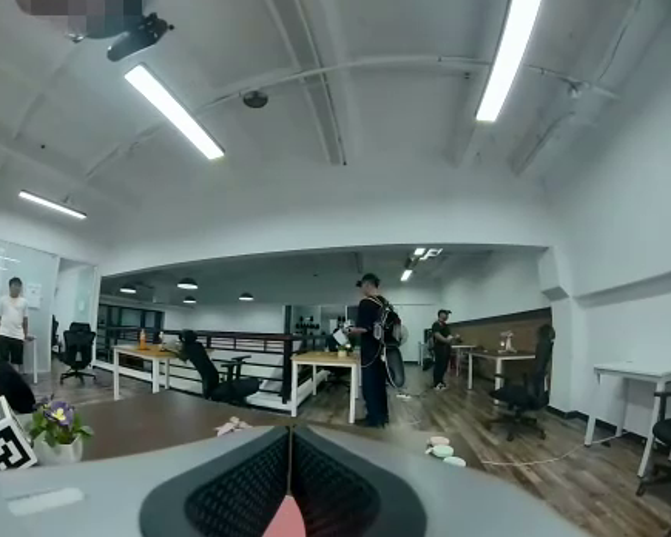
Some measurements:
true distance pixel (x=210, y=378) to pixel (x=221, y=121) ... 2.88 metres
pixel (x=395, y=156) minus pixel (x=321, y=125) depth ... 0.46 metres
pixel (x=210, y=378) camera distance ... 1.91 metres
Distance (pixel (x=321, y=125), pixel (x=378, y=329)) ... 2.28 metres
pixel (x=221, y=121) depth (from camera) ... 2.34 metres
pixel (x=161, y=199) depth ... 3.51 metres
more distant of pixel (x=101, y=249) / pixel (x=378, y=329) ... Pixel (x=101, y=249)
